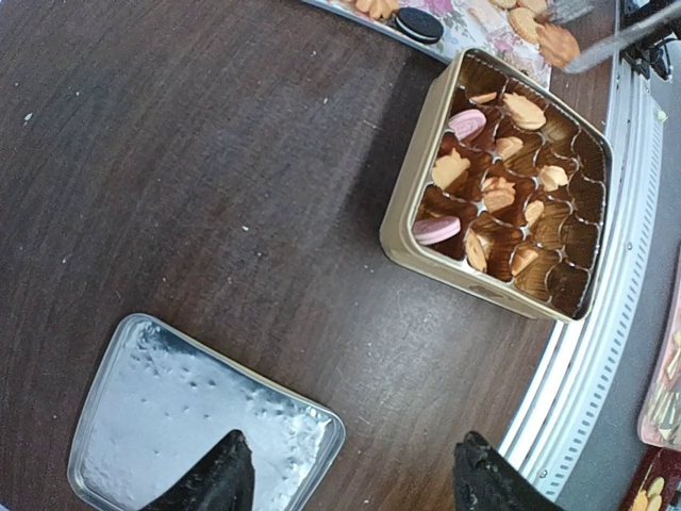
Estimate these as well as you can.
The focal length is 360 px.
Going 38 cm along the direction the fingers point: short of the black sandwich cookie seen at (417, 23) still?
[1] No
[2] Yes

1

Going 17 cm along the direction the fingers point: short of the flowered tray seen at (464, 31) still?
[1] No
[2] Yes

2

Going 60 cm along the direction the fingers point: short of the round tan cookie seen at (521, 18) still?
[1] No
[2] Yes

1

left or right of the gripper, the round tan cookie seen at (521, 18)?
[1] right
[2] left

1

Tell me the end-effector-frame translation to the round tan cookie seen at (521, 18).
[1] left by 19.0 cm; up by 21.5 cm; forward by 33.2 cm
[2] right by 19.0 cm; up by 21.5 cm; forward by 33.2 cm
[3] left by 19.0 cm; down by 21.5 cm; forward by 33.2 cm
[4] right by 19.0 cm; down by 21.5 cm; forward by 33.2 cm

2

